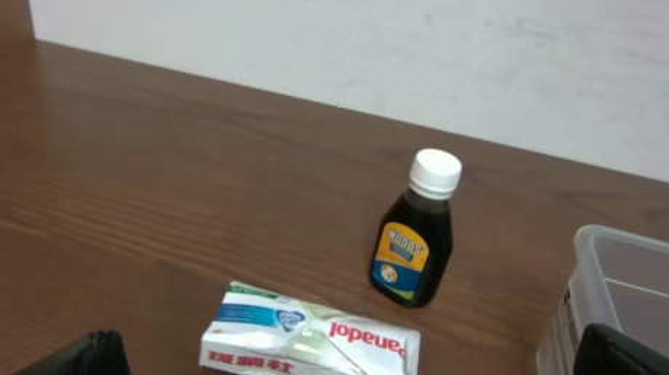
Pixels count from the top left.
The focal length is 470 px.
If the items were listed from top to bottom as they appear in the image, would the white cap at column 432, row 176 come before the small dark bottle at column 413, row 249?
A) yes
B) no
A
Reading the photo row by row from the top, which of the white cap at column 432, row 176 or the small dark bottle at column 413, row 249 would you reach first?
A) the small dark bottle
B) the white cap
B
